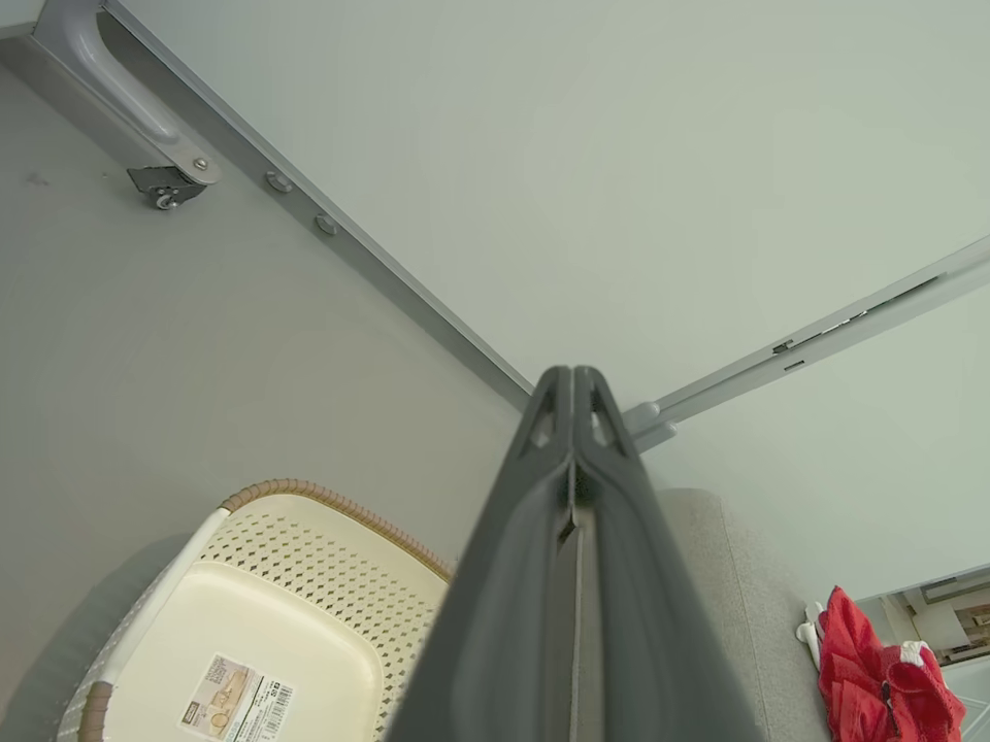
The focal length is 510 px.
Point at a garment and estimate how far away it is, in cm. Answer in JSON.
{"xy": [889, 699], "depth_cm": 50.5}
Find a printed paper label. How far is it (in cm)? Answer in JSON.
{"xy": [238, 707], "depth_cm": 39.7}
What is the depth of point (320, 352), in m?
0.65
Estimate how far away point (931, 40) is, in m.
0.54
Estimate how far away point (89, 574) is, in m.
0.37
